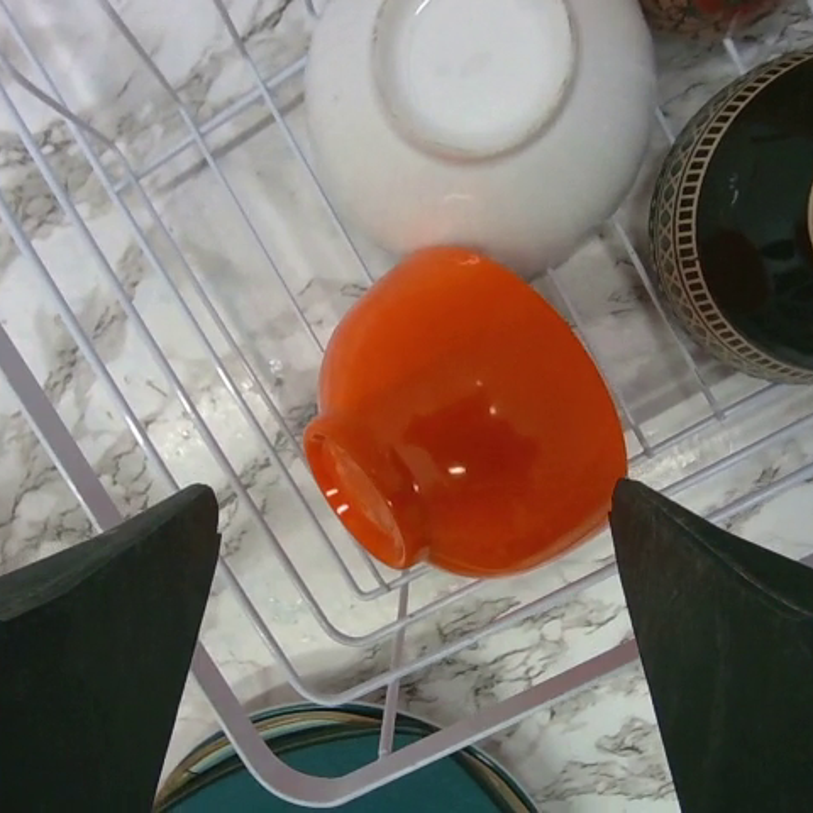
Q: For the white bowl at pixel (481,126), the stationary target, which direction must the dish rack at pixel (681,456) be moved horizontally in the image?
A: left
Q: hey, quick one: if someone slid the white bowl at pixel (481,126) over to the dish rack at pixel (681,456), would it be getting closer to the camera or farther from it?
A: farther
Q: quick one: in the image, would the white bowl at pixel (481,126) go down or up to get to the dish rack at pixel (681,456)?
A: down
